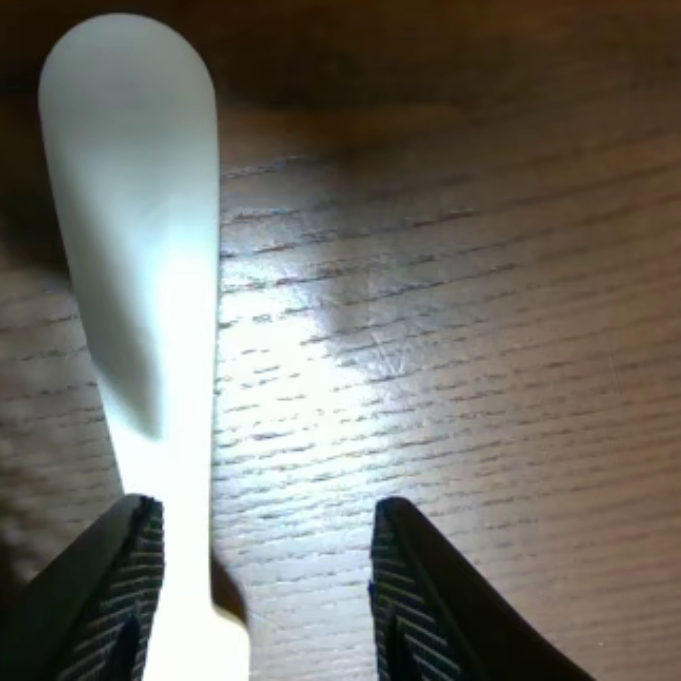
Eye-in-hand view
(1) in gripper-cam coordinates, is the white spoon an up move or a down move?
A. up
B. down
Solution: A
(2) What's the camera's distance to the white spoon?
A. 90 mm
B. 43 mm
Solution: A
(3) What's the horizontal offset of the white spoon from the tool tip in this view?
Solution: 18 mm left
